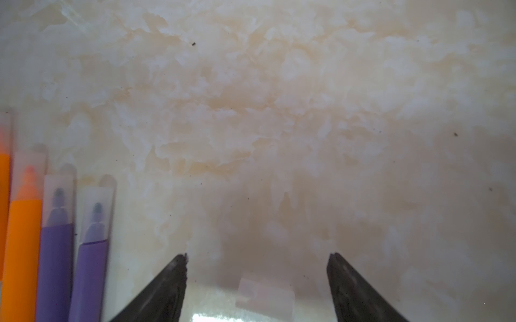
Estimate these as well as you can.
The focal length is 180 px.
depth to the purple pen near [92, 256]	0.124 meters
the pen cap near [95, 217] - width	0.020 meters
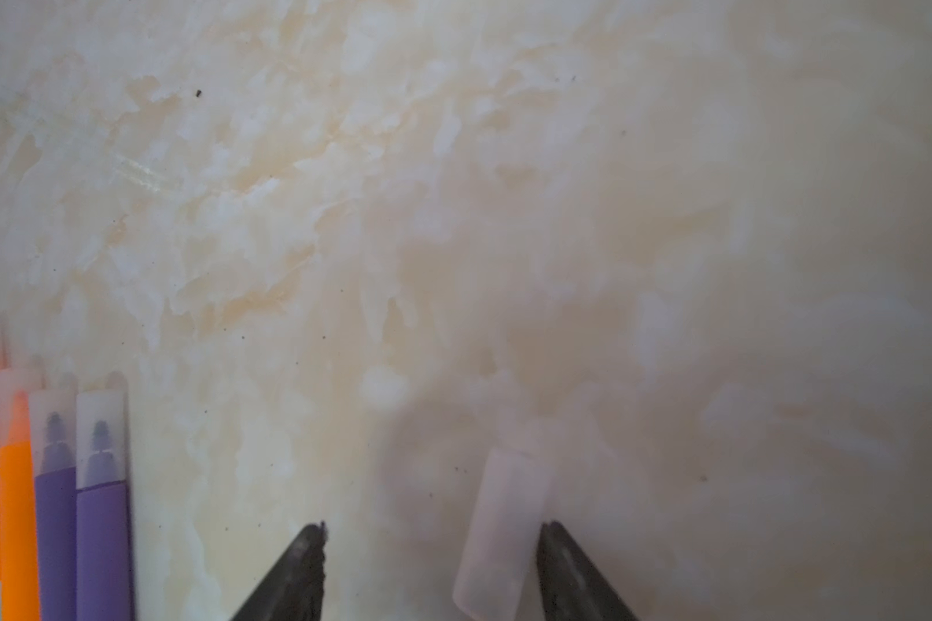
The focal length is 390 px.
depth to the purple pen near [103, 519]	0.151 meters
